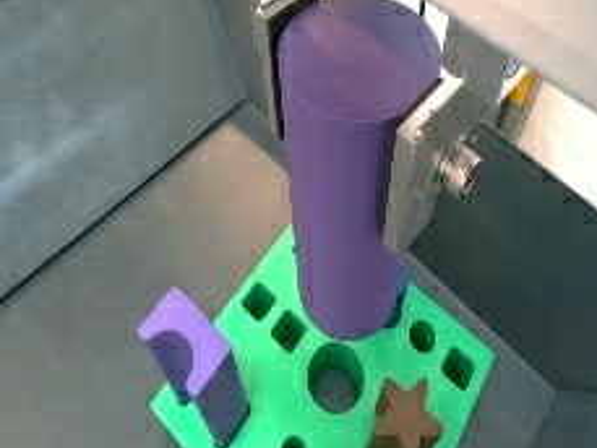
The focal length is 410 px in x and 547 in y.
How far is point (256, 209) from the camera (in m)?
0.52
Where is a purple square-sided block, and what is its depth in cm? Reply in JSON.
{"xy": [199, 360], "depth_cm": 27.4}
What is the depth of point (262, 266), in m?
0.43
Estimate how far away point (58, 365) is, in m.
0.42
